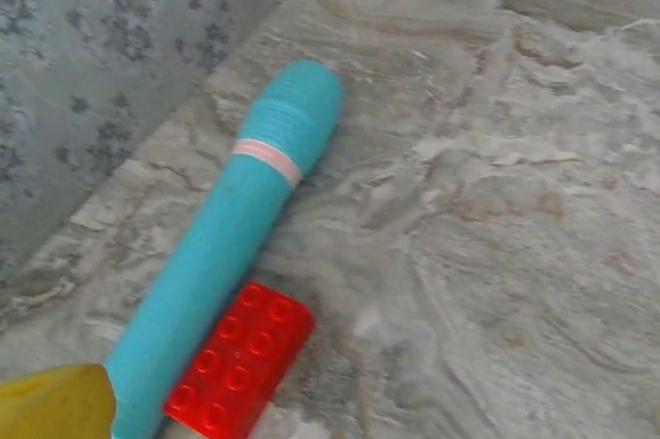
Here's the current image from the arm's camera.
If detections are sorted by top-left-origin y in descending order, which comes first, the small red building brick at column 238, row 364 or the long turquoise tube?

The small red building brick

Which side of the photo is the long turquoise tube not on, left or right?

Right

